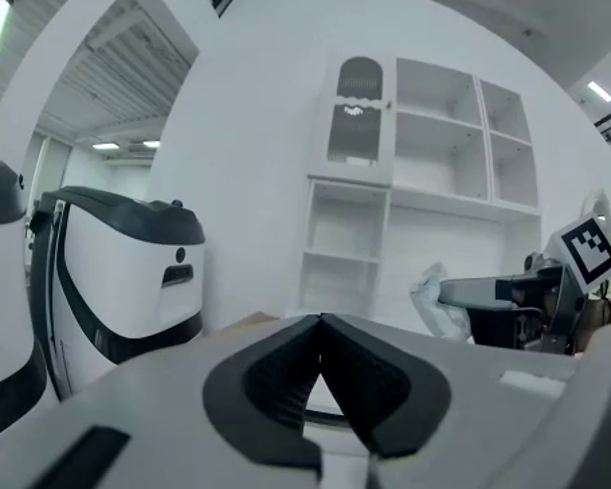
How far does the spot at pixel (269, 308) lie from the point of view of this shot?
about 38.7 inches
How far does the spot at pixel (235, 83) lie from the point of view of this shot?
about 41.5 inches
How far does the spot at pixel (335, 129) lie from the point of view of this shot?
about 26.4 inches
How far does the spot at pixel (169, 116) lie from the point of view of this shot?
about 46.0 inches
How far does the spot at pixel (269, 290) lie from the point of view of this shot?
about 38.8 inches
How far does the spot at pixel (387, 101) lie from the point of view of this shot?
about 24.7 inches
